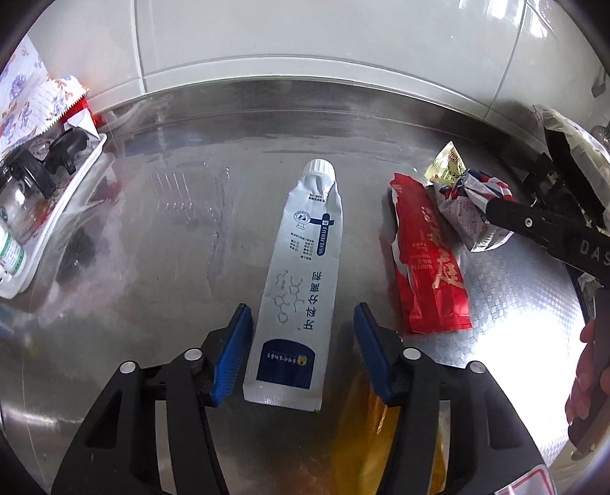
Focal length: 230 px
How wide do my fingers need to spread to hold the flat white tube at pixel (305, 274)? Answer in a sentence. That'd be about 3.9 cm.
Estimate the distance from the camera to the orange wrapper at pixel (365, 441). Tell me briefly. Looks like 9.0 cm.
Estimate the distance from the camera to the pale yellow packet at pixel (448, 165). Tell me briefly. About 21.4 cm from the camera.
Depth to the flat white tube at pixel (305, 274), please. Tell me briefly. 13.2 cm.
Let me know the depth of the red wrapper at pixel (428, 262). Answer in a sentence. The camera is 14.1 cm from the red wrapper at pixel (428, 262).
